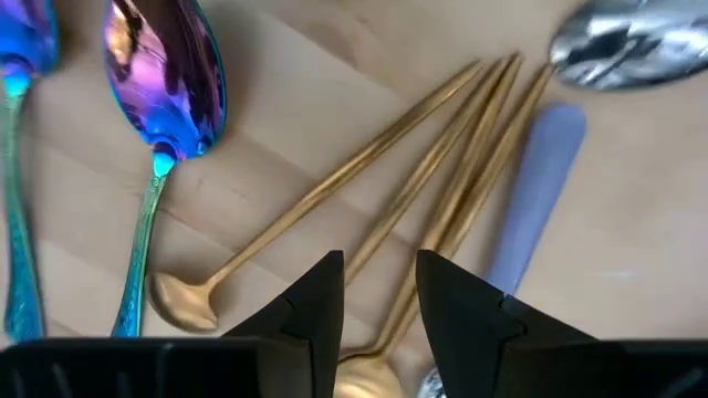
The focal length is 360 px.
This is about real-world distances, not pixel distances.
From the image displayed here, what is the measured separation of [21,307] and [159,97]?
150 millimetres

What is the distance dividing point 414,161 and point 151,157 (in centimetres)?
10.4

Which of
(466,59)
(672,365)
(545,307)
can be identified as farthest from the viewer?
(545,307)

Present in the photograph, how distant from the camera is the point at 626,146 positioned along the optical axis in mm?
122

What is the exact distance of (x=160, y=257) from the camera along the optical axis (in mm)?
160

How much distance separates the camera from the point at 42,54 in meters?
0.123

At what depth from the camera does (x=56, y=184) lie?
0.152 m

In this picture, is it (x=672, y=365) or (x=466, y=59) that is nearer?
(x=672, y=365)

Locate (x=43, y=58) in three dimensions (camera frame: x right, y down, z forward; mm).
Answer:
(-108, -50, 125)

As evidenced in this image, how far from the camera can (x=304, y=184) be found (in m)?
0.140

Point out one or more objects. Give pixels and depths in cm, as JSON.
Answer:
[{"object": "silver spoon", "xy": [635, 44], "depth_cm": 10.6}]

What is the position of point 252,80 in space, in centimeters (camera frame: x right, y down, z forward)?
(-3.5, -4.3, 12.8)

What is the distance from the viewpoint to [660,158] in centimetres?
12.2

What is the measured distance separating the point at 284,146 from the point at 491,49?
79mm

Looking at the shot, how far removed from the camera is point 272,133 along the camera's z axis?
13.4cm

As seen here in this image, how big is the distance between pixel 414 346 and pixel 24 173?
7.30 inches

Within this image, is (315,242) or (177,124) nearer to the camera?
(177,124)

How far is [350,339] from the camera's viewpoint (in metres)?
0.165
